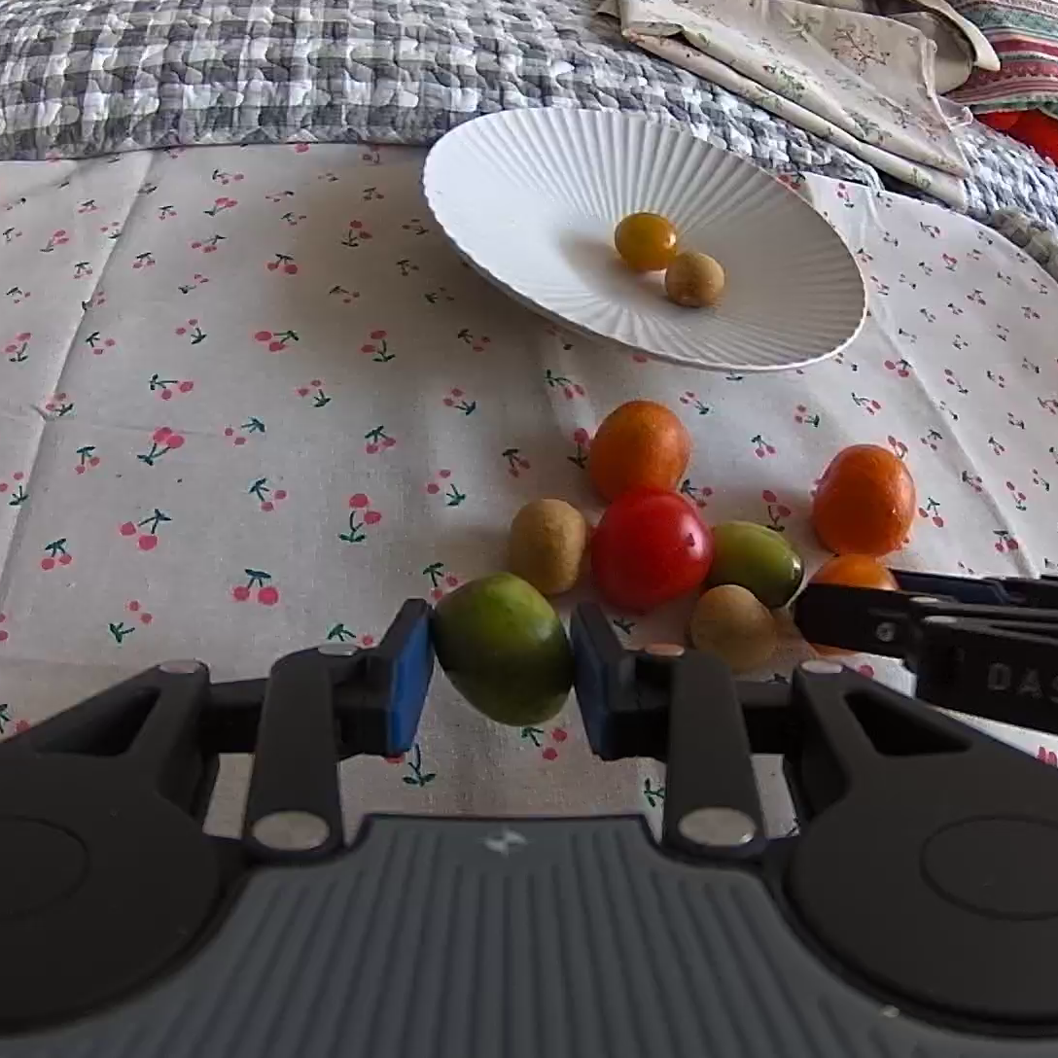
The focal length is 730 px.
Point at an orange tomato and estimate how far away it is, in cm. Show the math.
Position in the image: (639, 445)
Opposite edges: (589, 454), (691, 441)
Apparent span = sqrt((691 - 589)^2 + (454 - 441)^2) = 103 px
Actual span: about 3.5 cm
Distance = focal length * actual span / apparent span = 730 * 3.5 / 103 = 24.8 cm
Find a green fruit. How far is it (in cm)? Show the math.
Position in the image: (499, 638)
Opposite edges: (462, 585), (550, 717)
Apparent span = sqrt((550 - 462)^2 + (717 - 585)^2) = 159 px
Actual span: about 3.2 cm
Distance = focal length * actual span / apparent span = 730 * 3.2 / 159 = 14.7 cm
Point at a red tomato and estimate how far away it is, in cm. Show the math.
Position in the image: (650, 550)
Opposite edges: (592, 572), (701, 521)
Apparent span = sqrt((701 - 592)^2 + (572 - 521)^2) = 120 px
Actual span: about 3.7 cm
Distance = focal length * actual span / apparent span = 730 * 3.7 / 120 = 22.5 cm
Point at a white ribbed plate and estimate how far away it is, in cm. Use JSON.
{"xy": [531, 191], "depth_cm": 35.1}
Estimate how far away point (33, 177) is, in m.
0.332
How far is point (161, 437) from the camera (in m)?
0.239
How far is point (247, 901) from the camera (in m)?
0.049
